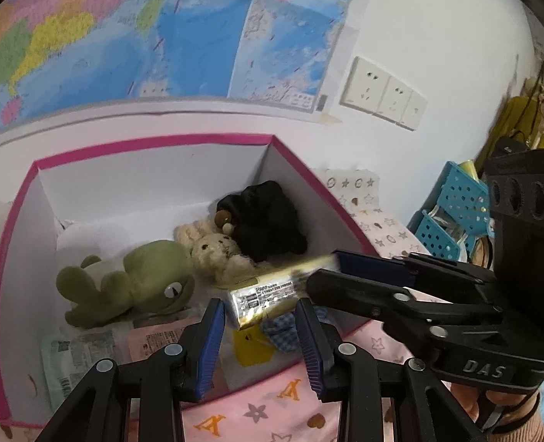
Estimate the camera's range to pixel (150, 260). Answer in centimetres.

Approx. 16.9 cm

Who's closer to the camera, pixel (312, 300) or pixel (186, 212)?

Pixel (312, 300)

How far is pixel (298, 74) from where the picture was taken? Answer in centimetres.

Approx. 27.1 cm

